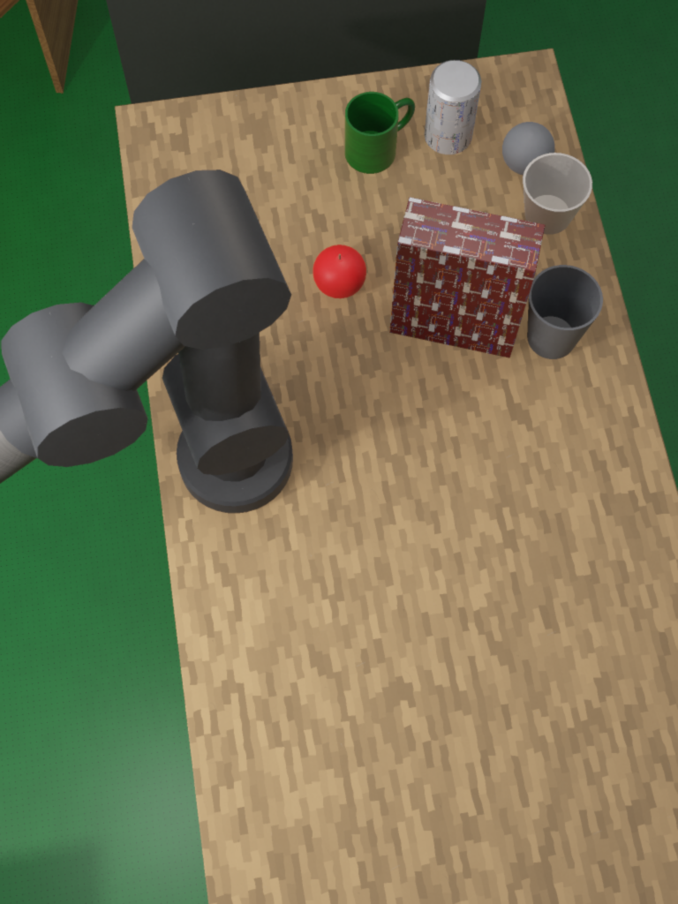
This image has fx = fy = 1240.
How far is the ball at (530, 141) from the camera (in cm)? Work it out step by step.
Real size ≈ 6.6 cm
Endpoints: (505, 160), (547, 129)
Size in the image = sqrt((547 - 505)^2 + (160 - 129)^2) = 52 px
Distance from the camera = focal length * real size / size in the image = 1240 * 6.6 / 52 = 157.4 cm
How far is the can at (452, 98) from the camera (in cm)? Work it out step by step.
Real size ≈ 12.8 cm
Endpoints: (447, 153), (457, 60)
Size in the image = sqrt((457 - 447)^2 + (153 - 60)^2) = 94 px
Distance from the camera = focal length * real size / size in the image = 1240 * 12.8 / 94 = 168.9 cm
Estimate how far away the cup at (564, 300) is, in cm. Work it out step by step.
Real size ≈ 11.8 cm
Endpoints: (563, 356), (566, 265)
Size in the image = sqrt((566 - 563)^2 + (356 - 265)^2) = 91 px
Distance from the camera = focal length * real size / size in the image = 1240 * 11.8 / 91 = 160.8 cm
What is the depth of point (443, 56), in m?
2.279
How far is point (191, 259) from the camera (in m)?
1.034
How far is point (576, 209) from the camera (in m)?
1.582
